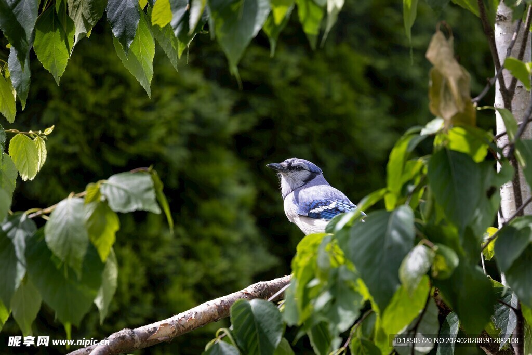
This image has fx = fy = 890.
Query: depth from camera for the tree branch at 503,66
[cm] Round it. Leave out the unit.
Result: 107
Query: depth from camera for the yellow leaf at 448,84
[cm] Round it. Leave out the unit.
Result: 100
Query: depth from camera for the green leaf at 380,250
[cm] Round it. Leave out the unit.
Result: 97
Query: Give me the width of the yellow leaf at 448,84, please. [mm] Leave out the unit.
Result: 47
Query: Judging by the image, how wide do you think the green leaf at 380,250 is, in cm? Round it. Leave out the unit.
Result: 7
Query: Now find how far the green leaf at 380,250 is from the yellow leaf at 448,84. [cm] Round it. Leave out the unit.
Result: 20
